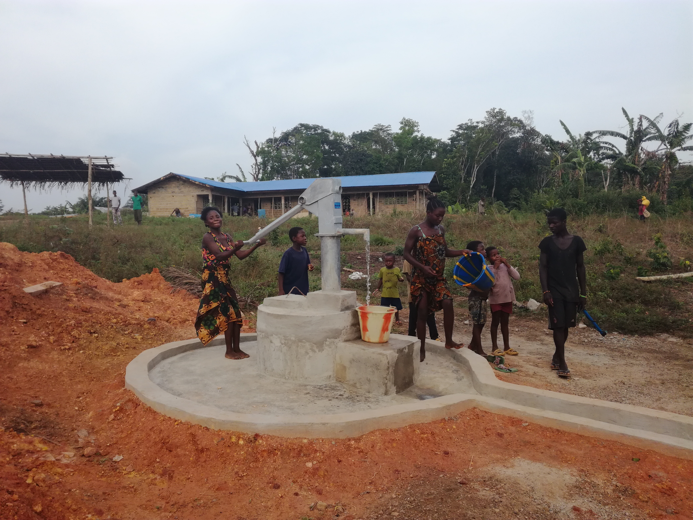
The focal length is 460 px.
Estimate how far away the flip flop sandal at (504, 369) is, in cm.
446.1
